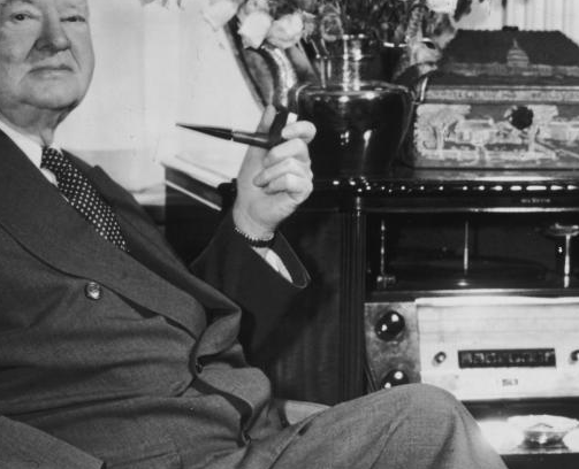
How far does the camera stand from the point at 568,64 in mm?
2889

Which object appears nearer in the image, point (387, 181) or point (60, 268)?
point (60, 268)

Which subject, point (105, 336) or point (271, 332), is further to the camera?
point (271, 332)

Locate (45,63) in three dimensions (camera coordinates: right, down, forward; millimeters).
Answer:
(-371, -260, 2225)

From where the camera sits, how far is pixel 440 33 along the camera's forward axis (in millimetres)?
2921

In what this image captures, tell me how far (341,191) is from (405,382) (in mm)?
390

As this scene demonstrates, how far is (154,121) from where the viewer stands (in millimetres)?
3204

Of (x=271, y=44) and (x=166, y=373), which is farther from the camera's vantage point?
(x=271, y=44)

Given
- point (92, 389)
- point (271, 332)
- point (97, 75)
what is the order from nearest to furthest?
1. point (92, 389)
2. point (271, 332)
3. point (97, 75)

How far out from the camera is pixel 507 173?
2743 millimetres

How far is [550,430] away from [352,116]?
66cm

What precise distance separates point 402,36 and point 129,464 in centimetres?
116

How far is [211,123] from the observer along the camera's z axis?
3227 mm

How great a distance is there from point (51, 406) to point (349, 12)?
3.57 feet

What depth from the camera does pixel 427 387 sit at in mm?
1971

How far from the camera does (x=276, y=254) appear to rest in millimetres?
2400

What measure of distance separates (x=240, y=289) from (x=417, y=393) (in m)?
0.50

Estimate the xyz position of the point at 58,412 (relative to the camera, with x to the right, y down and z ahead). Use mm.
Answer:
(-327, 251, 2040)

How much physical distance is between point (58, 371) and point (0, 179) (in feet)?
0.98

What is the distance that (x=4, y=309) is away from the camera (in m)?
2.02

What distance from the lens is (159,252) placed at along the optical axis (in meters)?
2.31

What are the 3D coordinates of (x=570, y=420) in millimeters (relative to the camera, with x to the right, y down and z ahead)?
(508, 336, 2622)

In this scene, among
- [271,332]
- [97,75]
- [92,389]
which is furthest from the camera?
[97,75]
